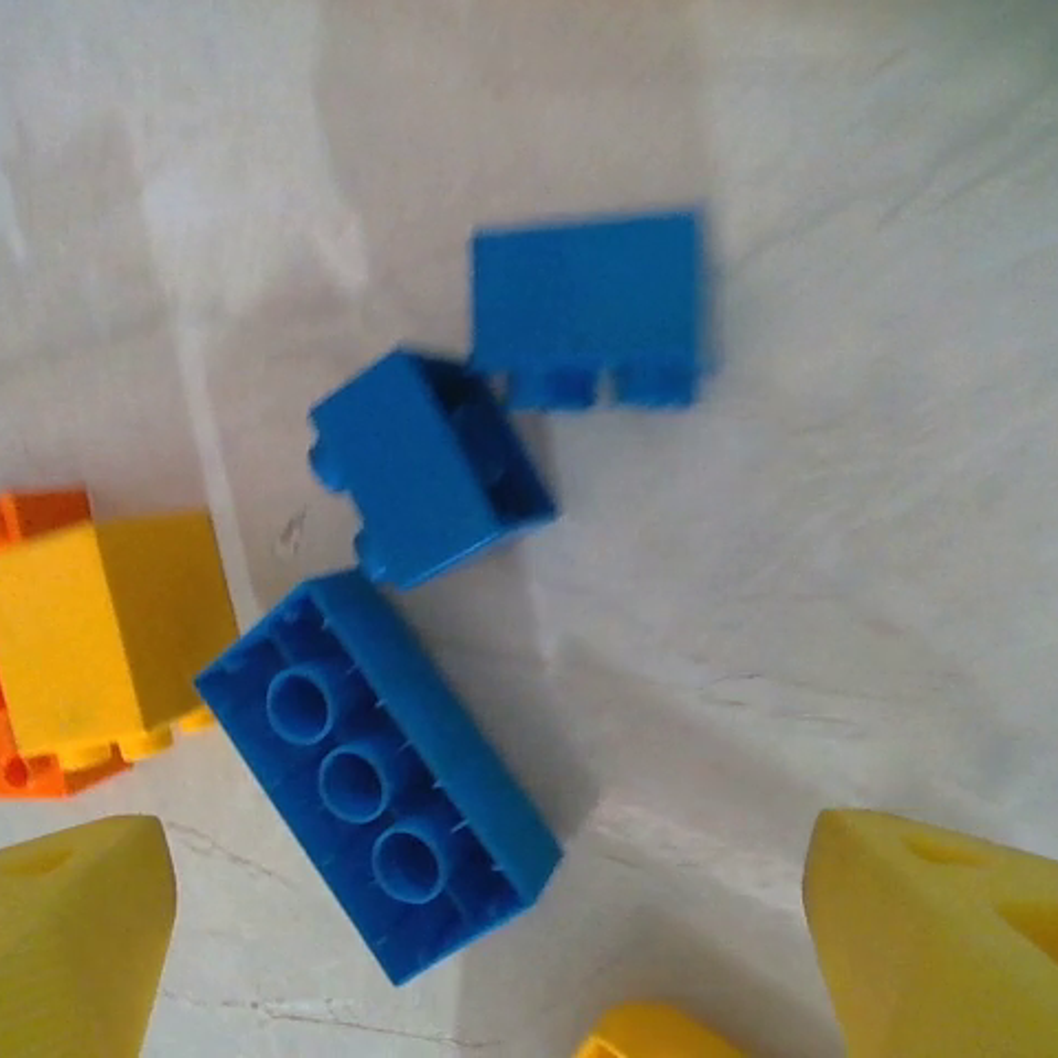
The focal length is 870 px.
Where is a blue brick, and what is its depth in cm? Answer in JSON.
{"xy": [426, 838], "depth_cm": 14.0}
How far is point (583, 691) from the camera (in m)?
0.153
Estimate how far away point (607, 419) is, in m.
0.146
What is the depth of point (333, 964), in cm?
17.8
